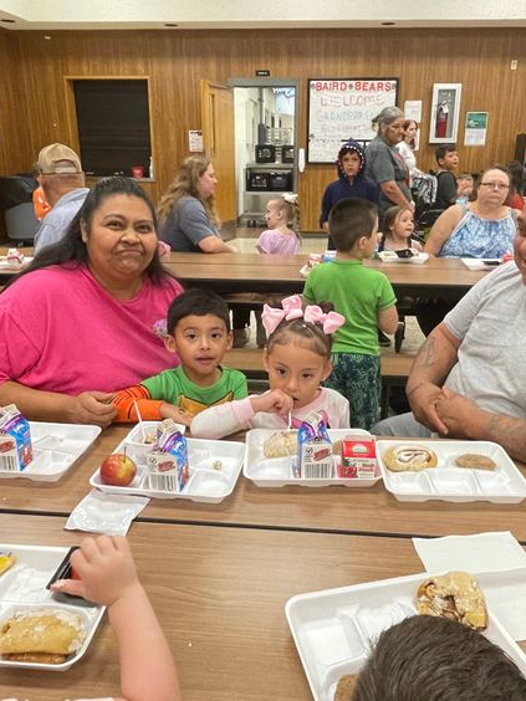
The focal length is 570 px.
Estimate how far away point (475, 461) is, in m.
1.426
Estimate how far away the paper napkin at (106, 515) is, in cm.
121.0
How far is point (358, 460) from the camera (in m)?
1.329
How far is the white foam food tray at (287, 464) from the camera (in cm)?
140.0
